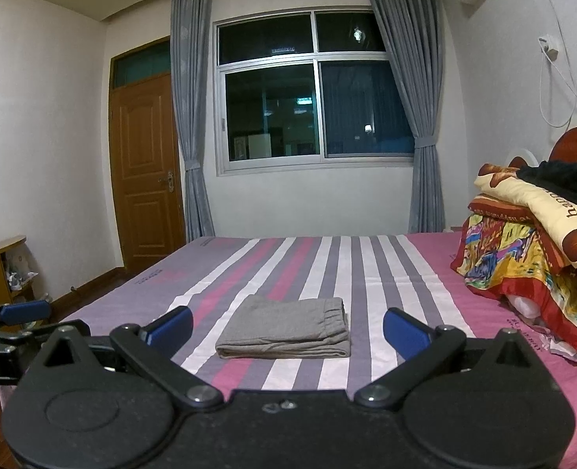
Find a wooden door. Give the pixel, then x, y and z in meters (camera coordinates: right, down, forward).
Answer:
(146,169), at (-1.366, -0.628, 2.540)

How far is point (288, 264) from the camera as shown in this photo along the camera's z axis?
1237 mm

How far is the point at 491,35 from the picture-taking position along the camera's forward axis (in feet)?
4.022

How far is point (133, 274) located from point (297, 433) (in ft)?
10.534

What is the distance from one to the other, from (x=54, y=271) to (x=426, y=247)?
2.790 m

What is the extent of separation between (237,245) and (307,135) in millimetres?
1245

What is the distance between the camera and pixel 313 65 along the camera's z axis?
2.198 metres

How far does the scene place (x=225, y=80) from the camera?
2.308 metres

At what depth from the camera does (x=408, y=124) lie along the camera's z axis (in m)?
2.184

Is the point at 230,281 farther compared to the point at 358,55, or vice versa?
the point at 358,55

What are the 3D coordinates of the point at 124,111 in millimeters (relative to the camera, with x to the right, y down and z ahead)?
(-1650, -1247, 2433)

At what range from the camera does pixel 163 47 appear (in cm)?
225.5

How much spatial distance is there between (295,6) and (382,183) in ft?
5.832

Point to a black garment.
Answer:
(573, 185)

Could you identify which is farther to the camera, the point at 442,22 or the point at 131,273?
the point at 131,273

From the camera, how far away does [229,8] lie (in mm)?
2081

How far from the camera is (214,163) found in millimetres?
2463

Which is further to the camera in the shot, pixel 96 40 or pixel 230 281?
pixel 96 40

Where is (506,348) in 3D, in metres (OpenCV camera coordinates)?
(0.068, 0.035, 0.067)
